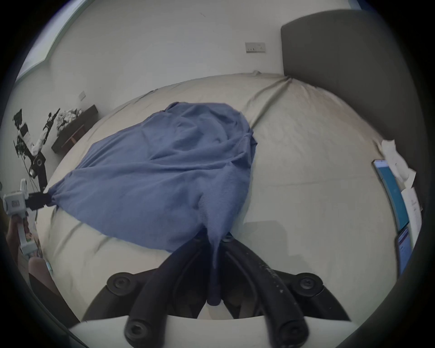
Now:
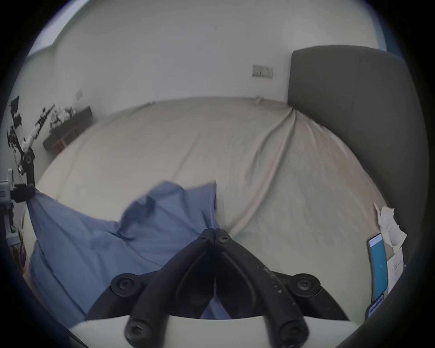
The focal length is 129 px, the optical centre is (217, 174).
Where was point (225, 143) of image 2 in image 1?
[223, 98]
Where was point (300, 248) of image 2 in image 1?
[296, 150]
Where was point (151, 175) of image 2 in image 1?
hidden
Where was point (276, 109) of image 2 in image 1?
[272, 78]
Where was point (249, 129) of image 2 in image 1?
[244, 90]
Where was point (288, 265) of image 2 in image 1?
[287, 162]
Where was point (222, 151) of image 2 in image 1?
[220, 102]
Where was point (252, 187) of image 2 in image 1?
[246, 116]
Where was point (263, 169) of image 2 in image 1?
[255, 107]
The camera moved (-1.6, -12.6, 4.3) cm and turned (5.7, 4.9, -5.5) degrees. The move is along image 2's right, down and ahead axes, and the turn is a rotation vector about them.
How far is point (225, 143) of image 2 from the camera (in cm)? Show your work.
Match in image 1: (223, 98)
Lens distortion: too large to triangulate
Depth: about 38.1 cm
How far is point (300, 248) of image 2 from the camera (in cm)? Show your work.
Match in image 1: (296, 150)
Lens distortion: too large to triangulate
Depth: about 15.6 cm
